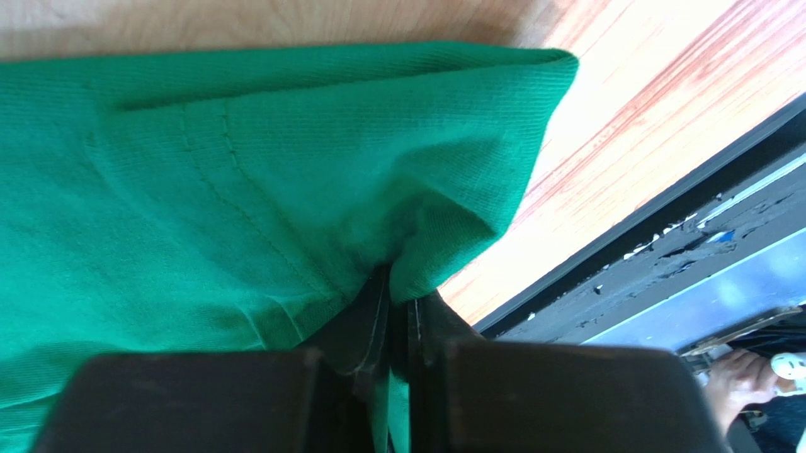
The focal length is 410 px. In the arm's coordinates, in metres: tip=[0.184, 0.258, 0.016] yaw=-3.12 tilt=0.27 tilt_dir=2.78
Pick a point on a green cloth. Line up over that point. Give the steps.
Green cloth: at (222, 177)
Spot straight below the gripper: (394, 266)
Error right in the image ≈ -0.039 m
Error up in the image ≈ 0.068 m
Image right, in the arm's axes = (cos(yaw), sin(yaw)) = (cos(-3.12), sin(-3.12)) = (-1.000, -0.022)
Image up, in the arm's axes = (-sin(yaw), cos(yaw)) = (0.022, -1.000)
Move = error right × image right + error up × image up = -0.039 × (-1.000, -0.022) + 0.068 × (0.022, -1.000) = (0.040, -0.067) m
Target = tip + move = (0.184, 0.258) + (0.040, -0.067) = (0.224, 0.191) m
Length of the move = √(0.040² + (-0.067)²) = 0.078 m
Lined up already (within 0.02 m)? 0.078 ≥ 0.02, so no
